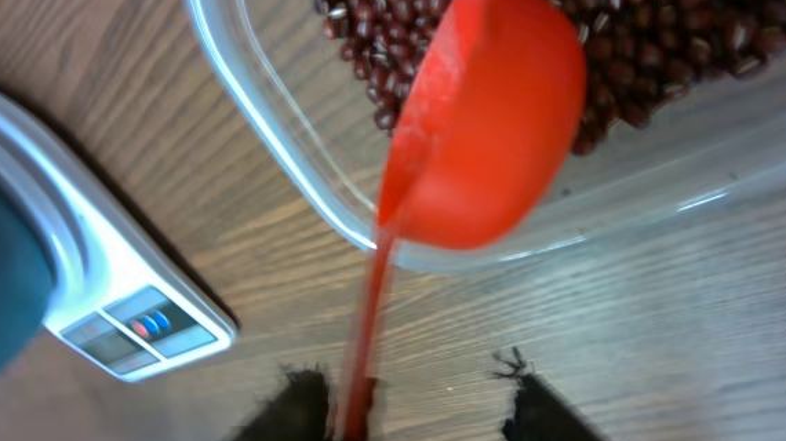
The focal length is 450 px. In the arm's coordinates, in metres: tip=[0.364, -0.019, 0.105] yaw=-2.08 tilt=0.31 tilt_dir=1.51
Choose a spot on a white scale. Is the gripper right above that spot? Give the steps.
White scale: at (133, 314)
Where the gripper would land: (503, 176)
Gap right in the image ≈ -0.227 m
Gap up in the image ≈ -0.120 m
Image right, in the arm's axes = (cos(yaw), sin(yaw)) = (cos(-2.08), sin(-2.08)) = (-0.487, -0.873)
Image up, in the arm's axes = (-sin(yaw), cos(yaw)) = (0.873, -0.487)
Move = gap right × image right + gap up × image up = -0.227 × (-0.487, -0.873) + (-0.120) × (0.873, -0.487) = (0.006, 0.257) m
New position = tip + move = (0.364, -0.019) + (0.006, 0.257) = (0.370, 0.238) m
Distance to move = √(0.006² + 0.257²) = 0.257 m
Lined up (within 0.02 m)? 0.257 ≥ 0.02, so no
